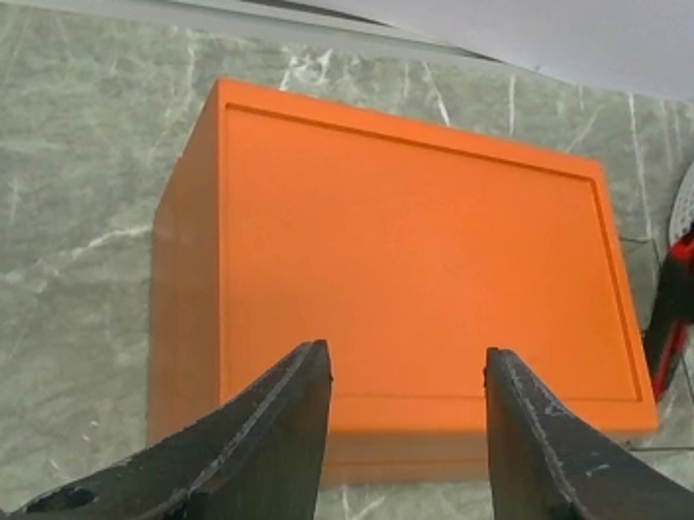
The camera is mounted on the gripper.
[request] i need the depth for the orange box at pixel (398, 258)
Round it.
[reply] 14in
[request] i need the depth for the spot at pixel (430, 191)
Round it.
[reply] 15in
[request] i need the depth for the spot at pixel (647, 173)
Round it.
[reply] 28in
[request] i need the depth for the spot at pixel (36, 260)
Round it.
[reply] 17in
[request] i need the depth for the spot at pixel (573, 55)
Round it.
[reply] 28in
